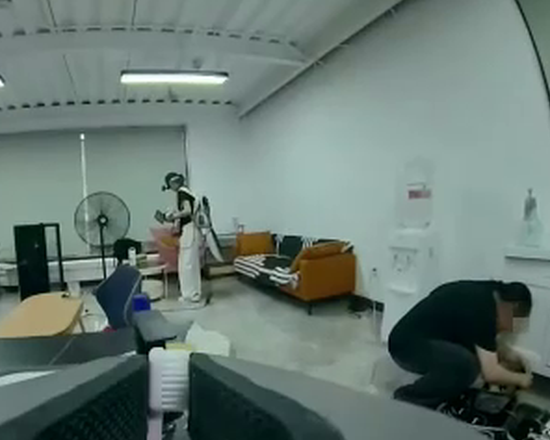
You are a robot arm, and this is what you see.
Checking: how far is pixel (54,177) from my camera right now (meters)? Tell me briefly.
Close to 3.32 meters.

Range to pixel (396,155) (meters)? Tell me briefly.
Somewhere near 2.61 meters.

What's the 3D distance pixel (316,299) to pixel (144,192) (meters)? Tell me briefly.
Roughly 3.01 meters.

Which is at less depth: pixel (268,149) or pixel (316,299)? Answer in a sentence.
It looks like pixel (316,299) is nearer.

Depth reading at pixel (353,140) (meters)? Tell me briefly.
Approximately 2.99 meters.

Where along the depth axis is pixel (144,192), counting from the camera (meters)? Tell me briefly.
Depth: 4.06 meters.

